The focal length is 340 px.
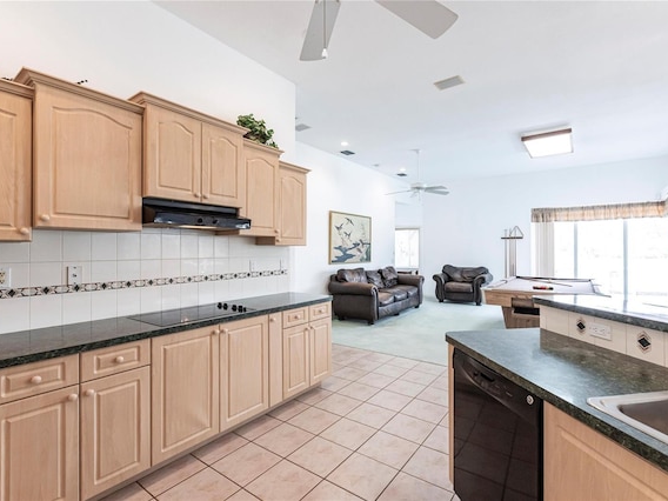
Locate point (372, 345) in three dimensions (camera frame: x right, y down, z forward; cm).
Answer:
(53, 130, 472)

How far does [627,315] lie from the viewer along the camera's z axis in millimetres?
1456

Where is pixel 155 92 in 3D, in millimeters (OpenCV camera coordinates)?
(-1308, -1164, 2556)

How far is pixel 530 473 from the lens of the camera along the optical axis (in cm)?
121

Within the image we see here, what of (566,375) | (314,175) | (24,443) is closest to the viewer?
(566,375)

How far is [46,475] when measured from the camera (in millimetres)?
1604

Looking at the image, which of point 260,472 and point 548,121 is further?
point 548,121

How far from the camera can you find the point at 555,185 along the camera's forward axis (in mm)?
7444

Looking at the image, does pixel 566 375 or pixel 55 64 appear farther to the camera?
pixel 55 64

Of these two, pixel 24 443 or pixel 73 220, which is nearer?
pixel 24 443

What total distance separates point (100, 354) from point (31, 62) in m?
1.71

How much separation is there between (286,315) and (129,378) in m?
1.20

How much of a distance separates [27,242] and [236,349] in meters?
1.35

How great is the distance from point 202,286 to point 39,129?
1466 mm

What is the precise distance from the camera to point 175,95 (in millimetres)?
2679

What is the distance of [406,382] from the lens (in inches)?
136

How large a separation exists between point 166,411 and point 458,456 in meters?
1.64

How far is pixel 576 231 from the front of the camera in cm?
735

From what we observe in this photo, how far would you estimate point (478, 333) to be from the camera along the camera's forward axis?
6.09 feet

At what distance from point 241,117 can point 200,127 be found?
0.61 meters

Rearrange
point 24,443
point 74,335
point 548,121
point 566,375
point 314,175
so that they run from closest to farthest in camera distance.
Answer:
1. point 566,375
2. point 24,443
3. point 74,335
4. point 548,121
5. point 314,175

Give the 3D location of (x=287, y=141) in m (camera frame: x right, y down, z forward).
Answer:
(-0.49, -1.15, 3.65)

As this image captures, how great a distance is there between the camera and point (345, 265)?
683cm
